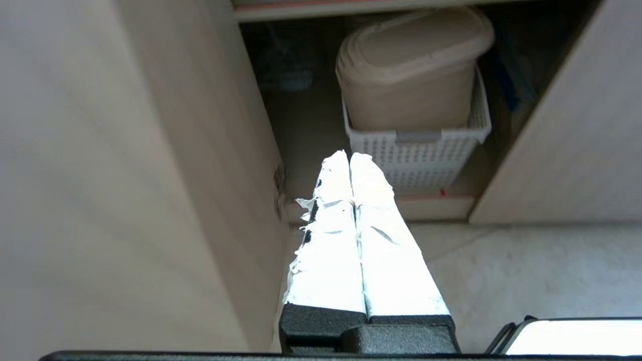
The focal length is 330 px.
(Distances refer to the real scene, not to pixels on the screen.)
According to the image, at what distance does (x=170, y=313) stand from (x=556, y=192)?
2.169 feet

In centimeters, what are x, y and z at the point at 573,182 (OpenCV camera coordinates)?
(45.0, -0.2, 57.3)

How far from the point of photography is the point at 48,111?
19.3 centimetres

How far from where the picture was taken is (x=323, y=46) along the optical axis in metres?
1.003

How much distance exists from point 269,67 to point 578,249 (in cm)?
92.3

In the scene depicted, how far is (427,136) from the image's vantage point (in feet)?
1.915

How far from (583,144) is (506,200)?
177 millimetres

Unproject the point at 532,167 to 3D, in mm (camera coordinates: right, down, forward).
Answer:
(352, -27, 537)

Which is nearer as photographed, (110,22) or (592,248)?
(110,22)

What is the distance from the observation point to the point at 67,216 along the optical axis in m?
0.207

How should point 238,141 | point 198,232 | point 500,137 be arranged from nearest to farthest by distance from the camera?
point 198,232, point 238,141, point 500,137

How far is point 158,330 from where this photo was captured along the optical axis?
298mm

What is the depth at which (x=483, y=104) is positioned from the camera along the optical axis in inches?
23.13

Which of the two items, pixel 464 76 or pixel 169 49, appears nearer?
pixel 169 49

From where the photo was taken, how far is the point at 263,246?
22.63 inches

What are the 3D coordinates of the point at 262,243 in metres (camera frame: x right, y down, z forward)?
(-0.101, 0.104, 0.568)

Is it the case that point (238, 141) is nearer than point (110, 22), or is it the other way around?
point (110, 22)

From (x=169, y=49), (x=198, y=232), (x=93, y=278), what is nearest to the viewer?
(x=93, y=278)

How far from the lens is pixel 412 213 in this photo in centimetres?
73.2

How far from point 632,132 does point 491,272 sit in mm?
371

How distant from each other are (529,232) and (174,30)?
2.634 feet

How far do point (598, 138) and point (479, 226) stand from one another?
34.1 cm

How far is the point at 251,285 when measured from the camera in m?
0.523
